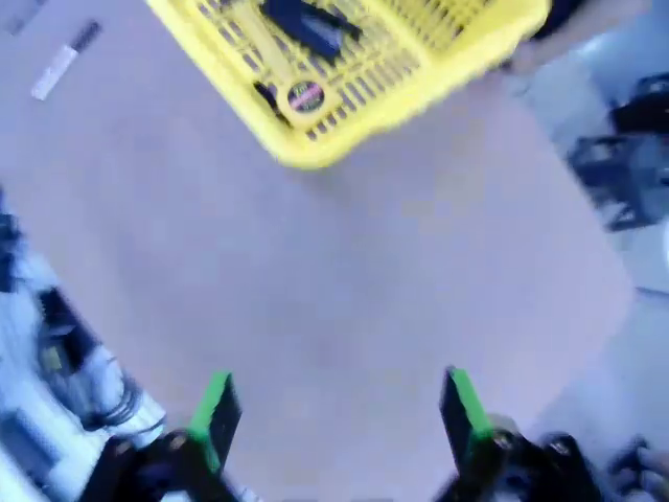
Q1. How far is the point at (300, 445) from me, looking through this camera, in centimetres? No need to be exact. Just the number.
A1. 43

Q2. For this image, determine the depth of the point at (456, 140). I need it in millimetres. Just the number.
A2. 410

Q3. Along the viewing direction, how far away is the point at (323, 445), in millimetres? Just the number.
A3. 431

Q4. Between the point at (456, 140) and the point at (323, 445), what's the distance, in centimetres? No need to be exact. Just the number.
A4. 40

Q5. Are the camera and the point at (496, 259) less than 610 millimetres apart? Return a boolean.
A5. True

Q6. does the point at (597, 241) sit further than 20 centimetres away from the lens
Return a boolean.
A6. True

